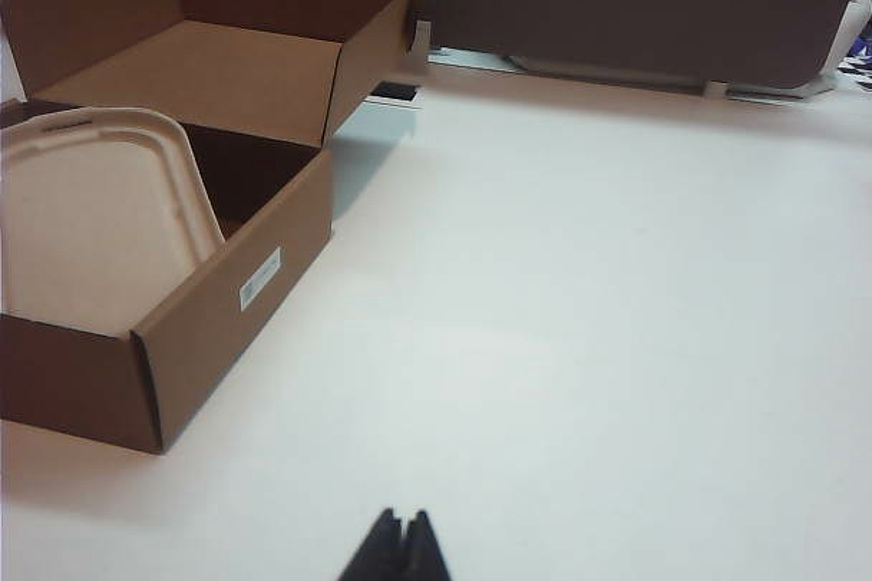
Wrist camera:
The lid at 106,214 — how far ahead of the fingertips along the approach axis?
approximately 24.1 cm
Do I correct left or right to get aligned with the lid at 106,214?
left
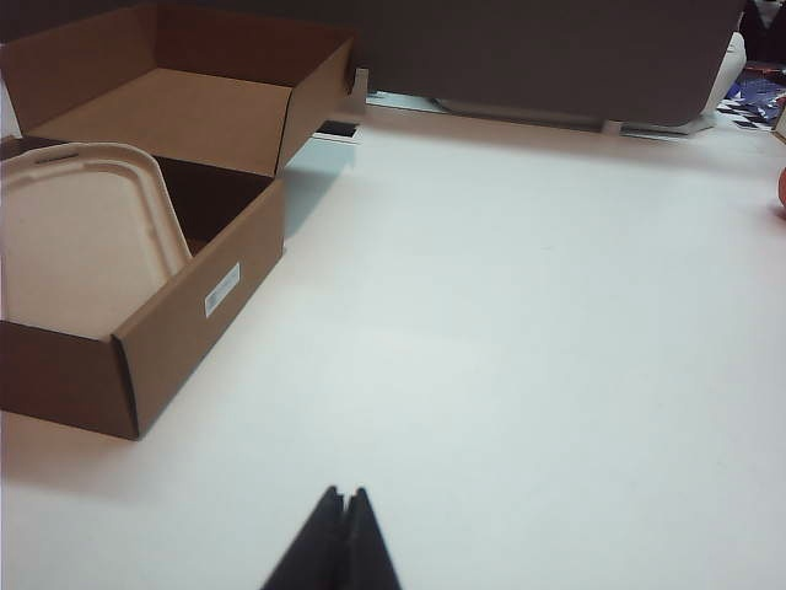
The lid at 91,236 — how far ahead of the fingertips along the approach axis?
approximately 23.8 cm
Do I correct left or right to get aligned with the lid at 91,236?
left
